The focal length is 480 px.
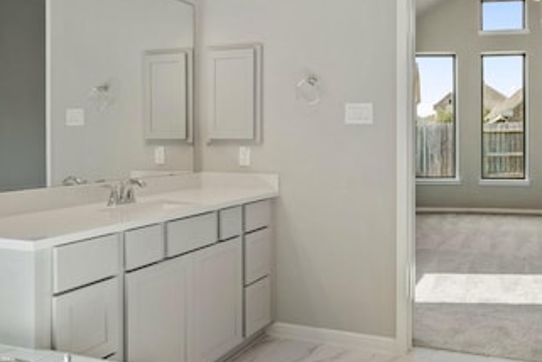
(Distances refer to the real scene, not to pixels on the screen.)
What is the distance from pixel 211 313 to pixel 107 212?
0.71 m

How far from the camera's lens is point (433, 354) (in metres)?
2.68

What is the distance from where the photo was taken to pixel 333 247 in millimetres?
2906

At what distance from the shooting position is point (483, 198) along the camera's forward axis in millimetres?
7012

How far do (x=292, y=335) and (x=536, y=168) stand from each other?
5347 millimetres

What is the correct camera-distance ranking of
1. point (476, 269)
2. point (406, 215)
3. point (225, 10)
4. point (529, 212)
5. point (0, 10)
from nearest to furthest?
point (0, 10) → point (406, 215) → point (225, 10) → point (476, 269) → point (529, 212)

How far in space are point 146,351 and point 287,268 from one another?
1.05 m

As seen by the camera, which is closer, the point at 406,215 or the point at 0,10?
the point at 0,10

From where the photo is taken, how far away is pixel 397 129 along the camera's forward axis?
263cm

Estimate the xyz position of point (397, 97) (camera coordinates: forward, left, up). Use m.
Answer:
(2.61, -0.72, 0.48)

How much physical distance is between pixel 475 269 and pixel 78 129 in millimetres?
3411

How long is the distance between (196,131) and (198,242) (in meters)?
1.04

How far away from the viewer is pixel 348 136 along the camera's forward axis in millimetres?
2794

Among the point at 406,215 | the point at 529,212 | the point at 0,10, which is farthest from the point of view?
the point at 529,212

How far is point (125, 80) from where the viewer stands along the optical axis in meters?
2.81

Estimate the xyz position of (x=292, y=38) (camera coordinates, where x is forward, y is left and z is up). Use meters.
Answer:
(2.91, -0.14, 0.88)

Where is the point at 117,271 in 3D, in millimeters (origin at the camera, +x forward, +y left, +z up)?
(2072, 564, -338)

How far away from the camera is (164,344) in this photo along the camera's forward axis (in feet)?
7.57

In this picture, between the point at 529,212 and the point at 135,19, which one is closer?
the point at 135,19

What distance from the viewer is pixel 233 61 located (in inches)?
123

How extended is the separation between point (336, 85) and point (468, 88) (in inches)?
199

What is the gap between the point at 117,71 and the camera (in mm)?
2745
